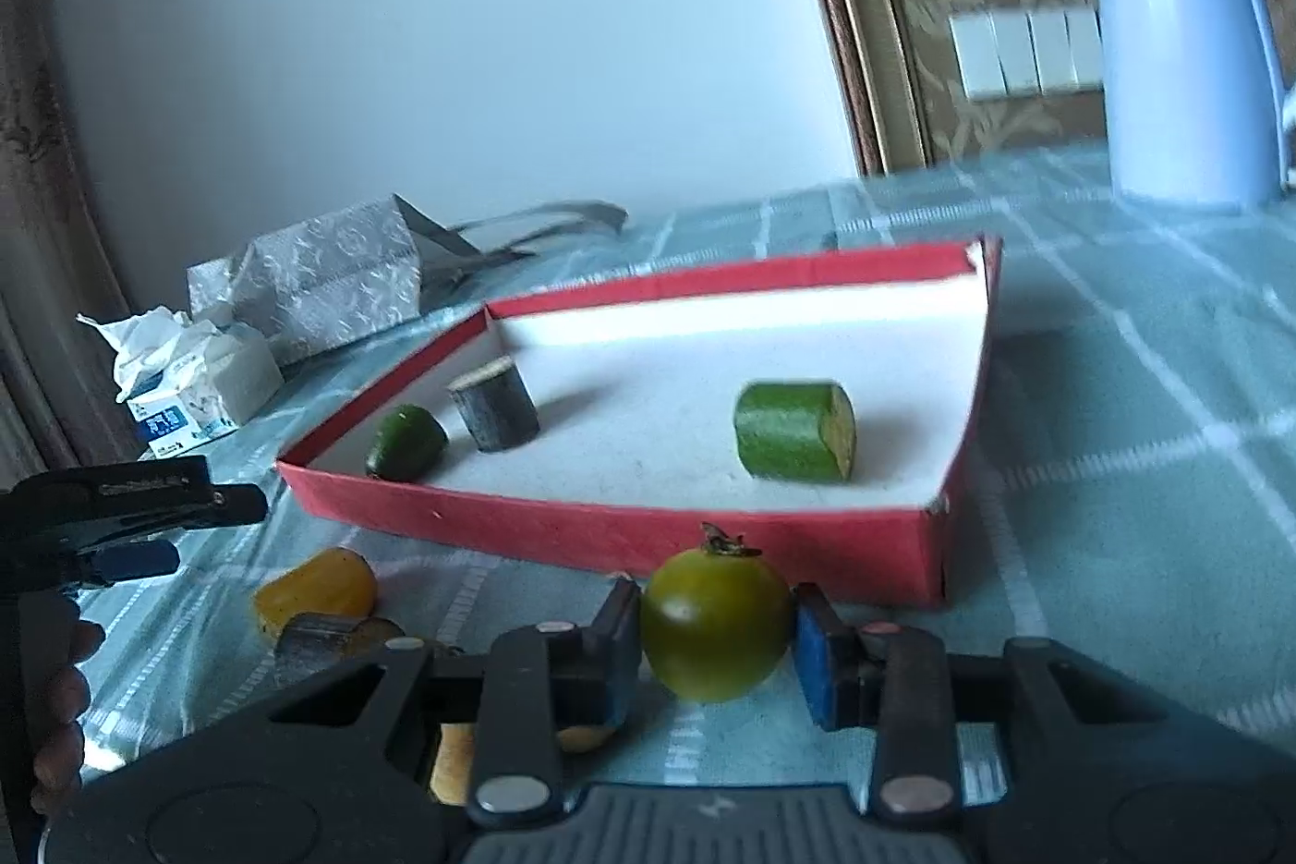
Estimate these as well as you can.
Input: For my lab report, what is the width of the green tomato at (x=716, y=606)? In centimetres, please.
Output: Best guess: 3 centimetres.
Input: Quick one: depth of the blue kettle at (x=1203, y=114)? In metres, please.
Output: The blue kettle at (x=1203, y=114) sits about 0.35 metres away.
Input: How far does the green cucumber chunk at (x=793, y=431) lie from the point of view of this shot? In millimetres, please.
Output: It's about 215 millimetres away.
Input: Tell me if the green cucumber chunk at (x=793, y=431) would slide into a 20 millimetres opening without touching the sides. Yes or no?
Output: no
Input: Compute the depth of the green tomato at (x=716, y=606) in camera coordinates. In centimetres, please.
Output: That's 13 centimetres.
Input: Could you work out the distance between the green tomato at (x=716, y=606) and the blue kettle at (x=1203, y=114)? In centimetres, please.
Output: They're about 48 centimetres apart.
